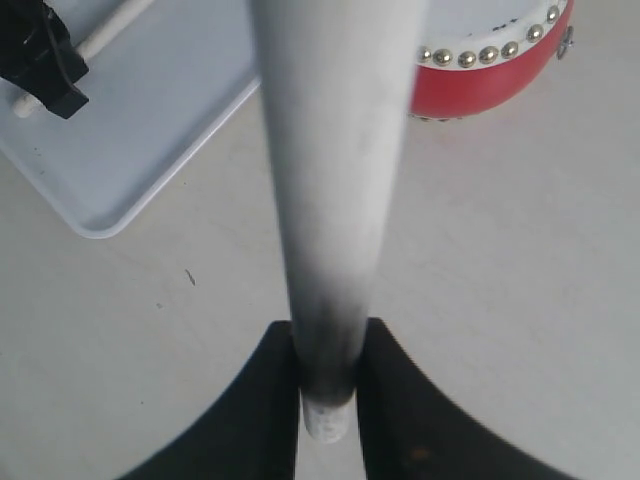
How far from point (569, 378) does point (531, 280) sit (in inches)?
2.62

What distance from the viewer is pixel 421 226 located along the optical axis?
35.3cm

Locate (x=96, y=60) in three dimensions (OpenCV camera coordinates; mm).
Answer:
(-182, -131, 409)

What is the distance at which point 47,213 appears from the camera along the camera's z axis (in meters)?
0.400

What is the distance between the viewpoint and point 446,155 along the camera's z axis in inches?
14.06

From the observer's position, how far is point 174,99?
15.53 inches

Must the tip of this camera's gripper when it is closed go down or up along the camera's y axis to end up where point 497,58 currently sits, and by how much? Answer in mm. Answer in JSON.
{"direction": "up", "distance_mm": 120}

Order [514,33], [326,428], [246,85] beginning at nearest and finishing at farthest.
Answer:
[326,428], [514,33], [246,85]

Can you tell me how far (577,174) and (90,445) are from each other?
40.1cm

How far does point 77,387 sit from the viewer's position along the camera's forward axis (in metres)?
0.378

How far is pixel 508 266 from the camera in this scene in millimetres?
340

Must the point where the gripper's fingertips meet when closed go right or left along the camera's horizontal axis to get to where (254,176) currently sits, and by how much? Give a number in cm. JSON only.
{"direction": "left", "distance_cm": 5.0}

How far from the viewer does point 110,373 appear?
37.5 cm

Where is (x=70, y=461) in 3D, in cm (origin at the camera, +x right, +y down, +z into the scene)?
(-18.5, 18.0, 37.1)

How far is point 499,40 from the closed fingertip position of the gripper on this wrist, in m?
0.210

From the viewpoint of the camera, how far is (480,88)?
0.940 feet

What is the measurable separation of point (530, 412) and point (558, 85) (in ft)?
0.738

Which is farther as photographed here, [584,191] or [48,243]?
[48,243]

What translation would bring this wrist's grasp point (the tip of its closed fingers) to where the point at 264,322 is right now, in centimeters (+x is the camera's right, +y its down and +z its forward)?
(-4.1, 4.1, 24.2)

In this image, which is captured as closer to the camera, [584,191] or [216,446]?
[216,446]

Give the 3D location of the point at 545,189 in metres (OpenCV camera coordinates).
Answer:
(0.157, -0.021, 0.344)

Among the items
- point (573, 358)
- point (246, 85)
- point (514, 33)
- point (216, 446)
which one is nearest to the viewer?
point (216, 446)

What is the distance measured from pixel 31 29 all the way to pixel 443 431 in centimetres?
36.0

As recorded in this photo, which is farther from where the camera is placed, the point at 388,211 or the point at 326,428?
the point at 388,211

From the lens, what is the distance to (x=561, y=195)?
13.44 inches

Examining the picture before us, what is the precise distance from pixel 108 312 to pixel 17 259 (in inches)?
3.59

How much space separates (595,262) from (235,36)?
31.1cm
